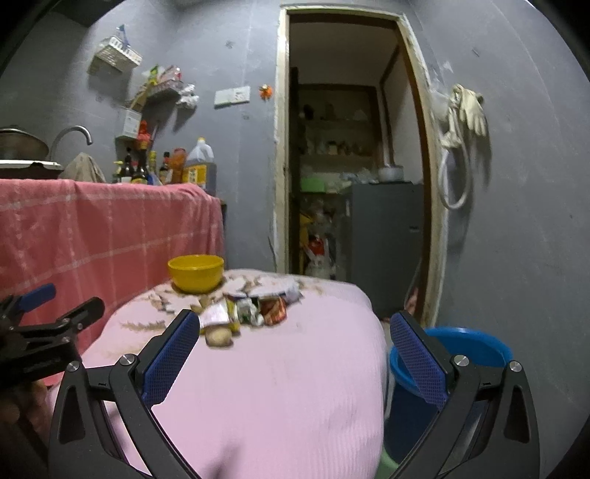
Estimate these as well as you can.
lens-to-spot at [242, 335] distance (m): 0.3
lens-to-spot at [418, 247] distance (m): 1.2
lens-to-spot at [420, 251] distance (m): 1.2
